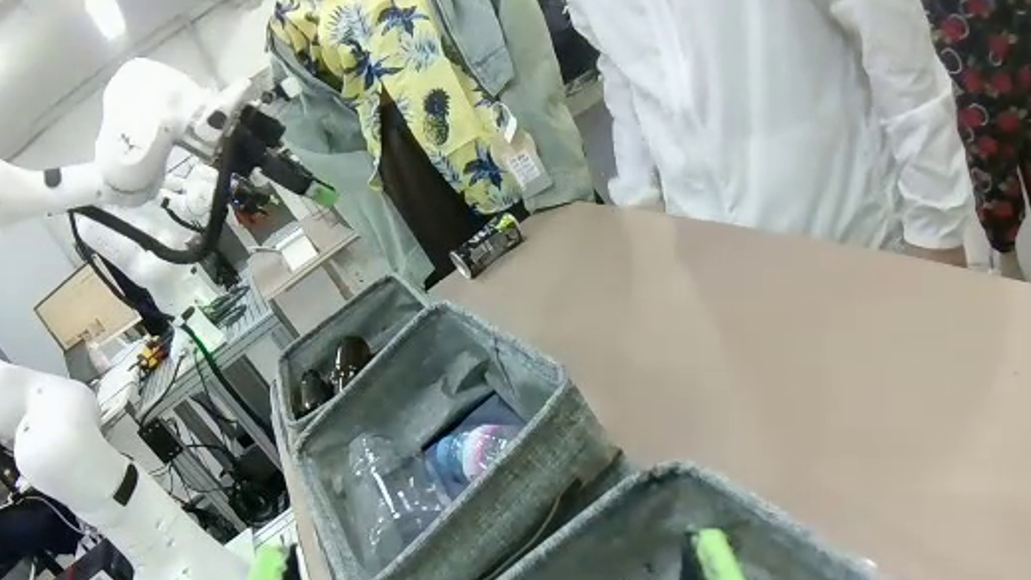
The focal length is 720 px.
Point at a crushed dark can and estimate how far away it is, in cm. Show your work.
Position in the image: (479, 253)
Edges: (457, 269), (517, 223)
Apparent span = sqrt((517 - 457)^2 + (269 - 223)^2) = 76 px
True span ≈ 11.7 cm
Distance = focal length * true span / apparent span = 720 * 11.7 / 76 = 110.8 cm
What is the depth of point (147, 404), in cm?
223.1
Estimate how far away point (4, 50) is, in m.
3.08
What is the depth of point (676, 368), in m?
0.62
